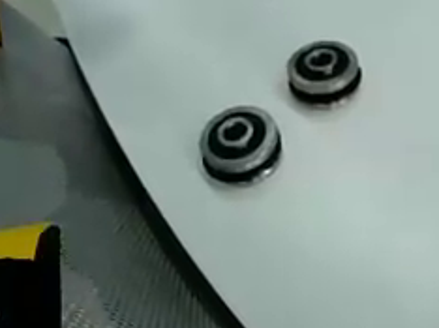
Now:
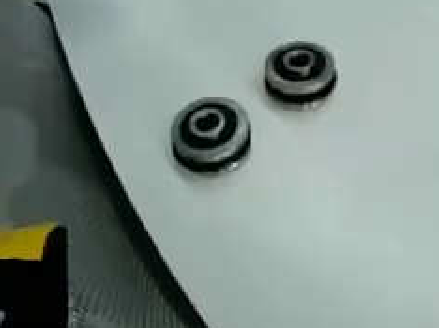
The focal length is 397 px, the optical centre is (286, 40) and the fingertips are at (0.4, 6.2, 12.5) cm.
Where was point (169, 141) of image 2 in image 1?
[199, 154]
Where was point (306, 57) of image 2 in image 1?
[328, 55]
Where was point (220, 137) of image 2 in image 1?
[249, 146]
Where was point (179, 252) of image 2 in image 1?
[218, 265]
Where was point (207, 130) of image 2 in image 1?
[235, 139]
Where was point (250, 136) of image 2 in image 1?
[280, 141]
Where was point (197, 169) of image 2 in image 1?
[229, 180]
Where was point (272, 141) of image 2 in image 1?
[301, 143]
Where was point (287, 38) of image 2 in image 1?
[307, 39]
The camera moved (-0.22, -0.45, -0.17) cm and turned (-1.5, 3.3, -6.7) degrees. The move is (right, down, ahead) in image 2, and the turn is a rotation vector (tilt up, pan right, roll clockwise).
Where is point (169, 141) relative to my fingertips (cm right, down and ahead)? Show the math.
Match in image 1: (199, 154)
Lens distortion: small
Corrected for the turn = (199, 154) rotated by (1.5, -3.3, 6.7) degrees = (163, 132)
Parallax in y = 132 − 141 = -9 px, too small to triangulate
Depth ≈ 21.7 cm
Right of the camera ≈ -6.7 cm
Down from the camera ≈ 5.9 cm
Offset = (right, down, depth) − fingertips = (-6.7, 5.9, 21.7) − (0.4, 6.2, 12.5) = (-7.1, -0.3, 9.2) cm
Between the fingers? no
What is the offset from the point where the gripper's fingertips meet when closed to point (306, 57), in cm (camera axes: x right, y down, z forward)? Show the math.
Match in image 1: (328, 55)
Lens distortion: small
Corrected for the turn = (328, 55) rotated by (1.5, -3.3, 6.7) degrees = (304, 48)
Parallax in y = 48 − 57 = -9 px, too small to triangulate
Depth ≈ 23.9 cm
Right of the camera = (x − centre x) × depth / focal length = (306 − 286) × 23.9 / 397 = 1.2 cm
Down from the camera = (y − centre y) × depth / focal length = (57 − 40) × 23.9 / 397 = 1.0 cm
Offset = (right, down, depth) − fingertips = (1.2, 1.0, 23.9) − (0.4, 6.2, 12.5) = (0.8, -5.2, 11.4) cm
Between the fingers? no
